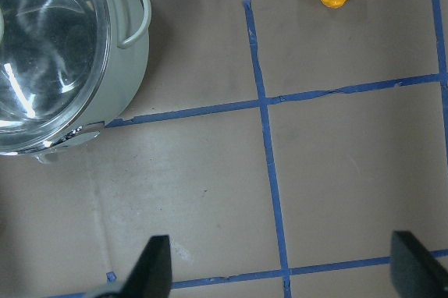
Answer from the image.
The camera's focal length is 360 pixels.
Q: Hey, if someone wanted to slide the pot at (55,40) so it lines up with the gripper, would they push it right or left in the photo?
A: Right
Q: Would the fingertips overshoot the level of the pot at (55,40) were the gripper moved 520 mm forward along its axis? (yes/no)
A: Yes
